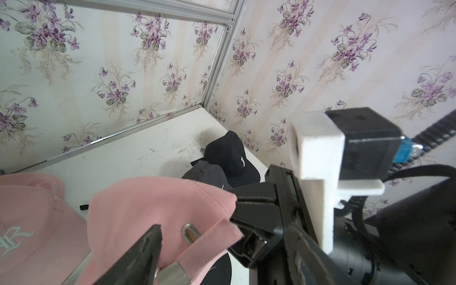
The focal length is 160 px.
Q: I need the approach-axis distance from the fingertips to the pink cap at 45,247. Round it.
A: Approx. 12 centimeters
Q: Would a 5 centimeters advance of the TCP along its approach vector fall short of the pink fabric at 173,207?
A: Nope
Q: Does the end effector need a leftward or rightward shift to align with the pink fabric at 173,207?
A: Left
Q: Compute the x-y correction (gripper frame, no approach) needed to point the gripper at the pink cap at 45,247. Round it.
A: 34 centimeters left, 22 centimeters down
